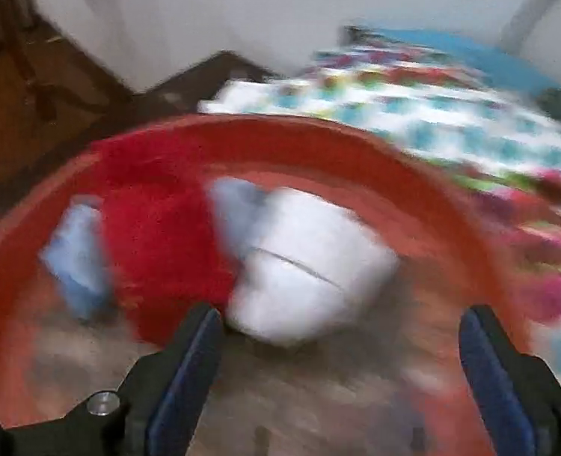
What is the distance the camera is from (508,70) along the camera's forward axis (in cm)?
34.1

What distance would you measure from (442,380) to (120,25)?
123.9cm

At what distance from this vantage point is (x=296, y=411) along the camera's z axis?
0.718ft

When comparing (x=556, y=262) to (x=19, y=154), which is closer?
(x=556, y=262)

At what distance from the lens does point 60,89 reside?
1.303m

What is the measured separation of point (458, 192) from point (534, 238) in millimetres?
61

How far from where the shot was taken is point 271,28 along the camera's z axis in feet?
2.066

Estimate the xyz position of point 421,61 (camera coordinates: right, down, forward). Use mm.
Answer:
(118, -141, 360)

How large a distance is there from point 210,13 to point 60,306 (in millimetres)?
632

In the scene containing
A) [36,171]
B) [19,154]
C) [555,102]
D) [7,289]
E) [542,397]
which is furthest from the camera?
[19,154]

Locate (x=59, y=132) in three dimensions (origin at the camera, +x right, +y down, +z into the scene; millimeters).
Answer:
(-729, -292, 1360)

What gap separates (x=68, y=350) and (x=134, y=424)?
210 mm

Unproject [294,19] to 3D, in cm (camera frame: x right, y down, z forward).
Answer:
(1.4, -28.0, 57.9)

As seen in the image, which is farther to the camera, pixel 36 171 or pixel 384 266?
pixel 36 171

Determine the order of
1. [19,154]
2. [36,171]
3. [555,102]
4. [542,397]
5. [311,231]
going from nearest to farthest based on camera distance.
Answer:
[542,397], [311,231], [555,102], [36,171], [19,154]

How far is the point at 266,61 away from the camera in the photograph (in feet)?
2.278

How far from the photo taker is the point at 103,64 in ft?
4.961

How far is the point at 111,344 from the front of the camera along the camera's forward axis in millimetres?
253

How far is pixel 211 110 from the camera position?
0.601 meters

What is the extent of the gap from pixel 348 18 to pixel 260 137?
275 millimetres

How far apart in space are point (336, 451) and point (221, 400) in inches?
2.52

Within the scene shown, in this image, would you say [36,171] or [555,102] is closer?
[555,102]

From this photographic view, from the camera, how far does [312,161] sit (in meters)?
0.317
